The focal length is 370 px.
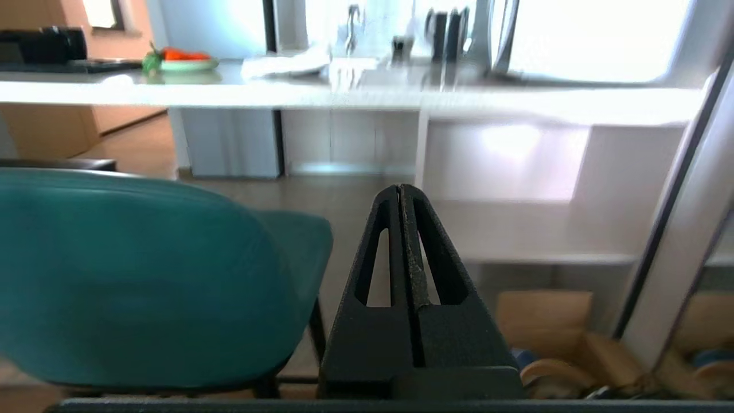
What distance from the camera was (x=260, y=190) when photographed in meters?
2.42

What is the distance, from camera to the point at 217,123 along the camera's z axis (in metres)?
2.40

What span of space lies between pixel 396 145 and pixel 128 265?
2.32 metres

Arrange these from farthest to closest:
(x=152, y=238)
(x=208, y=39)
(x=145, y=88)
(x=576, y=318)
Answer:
1. (x=208, y=39)
2. (x=576, y=318)
3. (x=145, y=88)
4. (x=152, y=238)

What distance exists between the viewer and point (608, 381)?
2.802 ft

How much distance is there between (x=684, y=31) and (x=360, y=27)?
233.3 cm

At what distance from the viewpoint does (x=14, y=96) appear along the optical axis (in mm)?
714

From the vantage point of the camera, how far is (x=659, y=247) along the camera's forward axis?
835 mm

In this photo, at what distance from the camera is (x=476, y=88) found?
73.1 centimetres

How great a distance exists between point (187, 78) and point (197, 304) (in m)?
0.64

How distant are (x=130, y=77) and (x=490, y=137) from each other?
0.93 metres

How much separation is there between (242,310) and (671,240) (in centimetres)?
91.1

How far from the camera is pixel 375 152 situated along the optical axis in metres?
2.59

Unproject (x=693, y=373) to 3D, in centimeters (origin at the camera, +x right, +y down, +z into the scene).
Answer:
(73.0, 37.0, 81.5)

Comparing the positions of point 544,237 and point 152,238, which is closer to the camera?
point 152,238

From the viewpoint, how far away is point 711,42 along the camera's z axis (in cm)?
68.4

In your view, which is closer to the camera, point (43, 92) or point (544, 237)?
point (43, 92)

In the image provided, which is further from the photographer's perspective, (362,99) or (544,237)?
(544,237)

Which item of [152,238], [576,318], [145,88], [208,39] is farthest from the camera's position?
[208,39]

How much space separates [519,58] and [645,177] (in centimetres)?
42.8

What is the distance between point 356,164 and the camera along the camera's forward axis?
104.01 inches

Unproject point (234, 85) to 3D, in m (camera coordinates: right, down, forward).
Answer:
(-0.266, -0.245, 0.717)

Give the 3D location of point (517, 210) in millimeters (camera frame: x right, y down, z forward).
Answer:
(436, 4, 1079)
